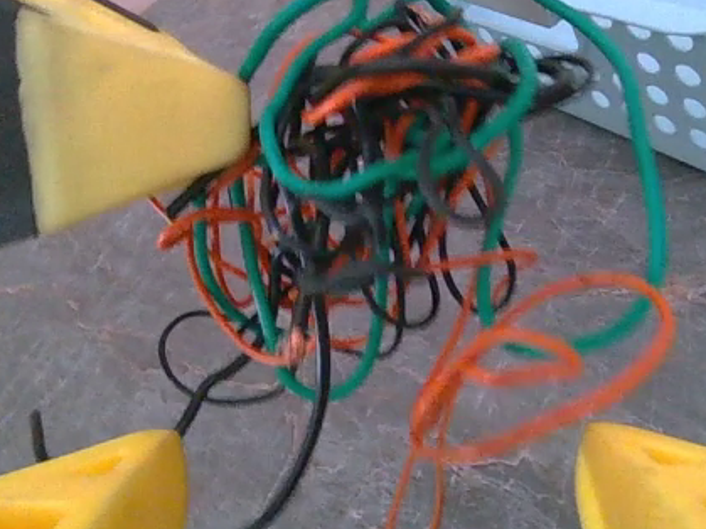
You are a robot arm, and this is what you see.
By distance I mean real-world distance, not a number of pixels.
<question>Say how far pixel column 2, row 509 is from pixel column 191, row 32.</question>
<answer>50.3 centimeters</answer>
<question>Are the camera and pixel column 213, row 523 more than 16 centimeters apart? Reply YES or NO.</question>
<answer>YES</answer>
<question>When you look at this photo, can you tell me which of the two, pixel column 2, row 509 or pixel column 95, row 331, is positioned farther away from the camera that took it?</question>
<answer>pixel column 95, row 331</answer>
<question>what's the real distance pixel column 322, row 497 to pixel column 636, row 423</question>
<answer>10.9 centimeters</answer>
